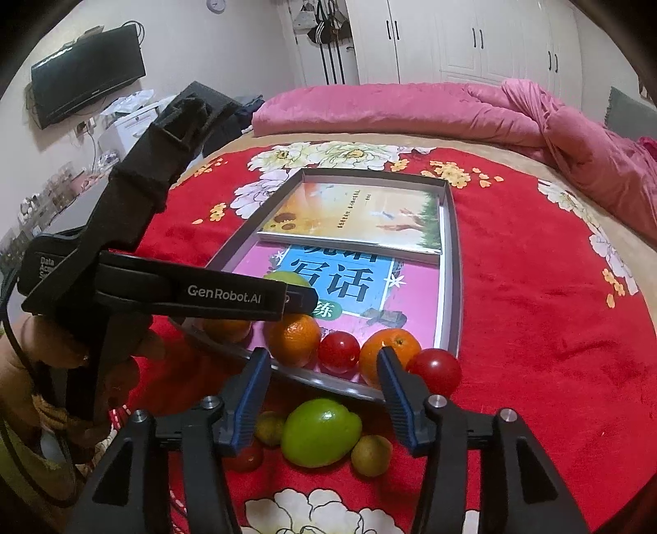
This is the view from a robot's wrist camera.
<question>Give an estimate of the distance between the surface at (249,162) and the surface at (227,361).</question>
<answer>~44.2 cm</answer>
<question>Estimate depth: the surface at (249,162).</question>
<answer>~47.4 cm</answer>
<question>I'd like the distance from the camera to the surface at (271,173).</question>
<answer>~41.4 cm</answer>
